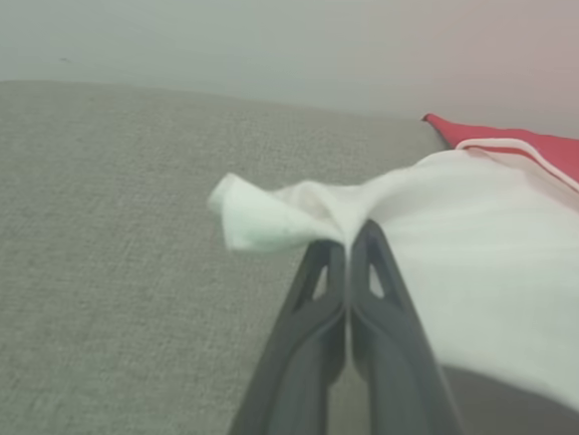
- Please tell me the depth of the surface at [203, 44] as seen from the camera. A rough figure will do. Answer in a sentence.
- Measured from the camera, the surface at [203, 44] is 20in away.
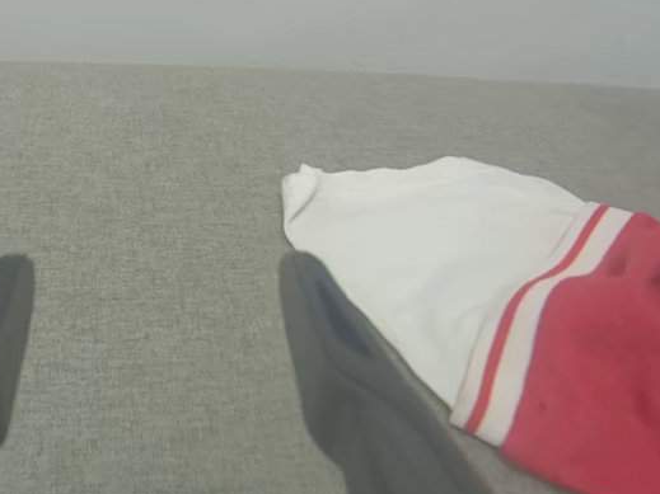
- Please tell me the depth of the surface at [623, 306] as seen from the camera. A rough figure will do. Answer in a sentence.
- Measured from the camera, the surface at [623, 306] is 9in away.
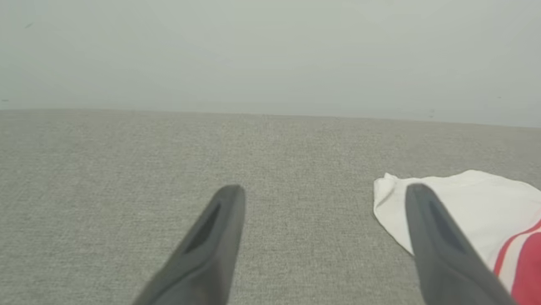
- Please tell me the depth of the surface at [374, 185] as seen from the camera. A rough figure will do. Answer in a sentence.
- Measured from the camera, the surface at [374, 185] is 12in away.
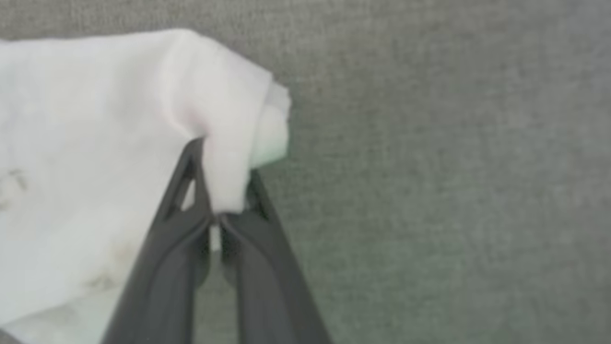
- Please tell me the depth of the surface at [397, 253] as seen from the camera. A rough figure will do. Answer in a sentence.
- Measured from the camera, the surface at [397, 253] is 5in away.
